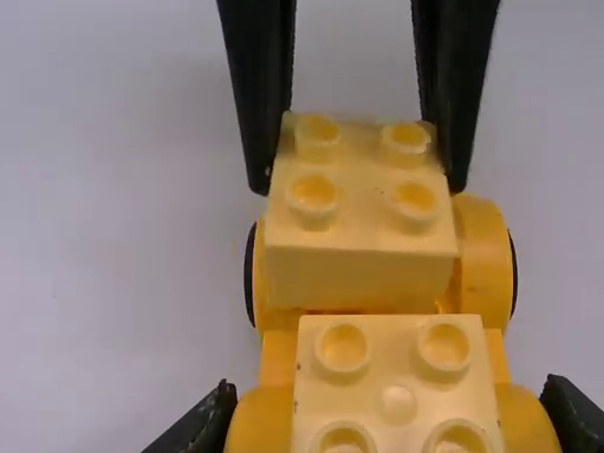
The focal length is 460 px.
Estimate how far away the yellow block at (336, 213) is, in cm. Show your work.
True size ≈ 3.3 cm
Opposite edges: (267, 211), (454, 217)
Apparent size = sqrt((454 - 267)^2 + (217 - 211)^2) = 187 px
Distance from the camera = focal length * true size / apparent size = 460 * 3.3 / 187 = 8.1 cm
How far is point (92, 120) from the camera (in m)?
0.167
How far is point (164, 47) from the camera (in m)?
0.197
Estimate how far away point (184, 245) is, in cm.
13.6
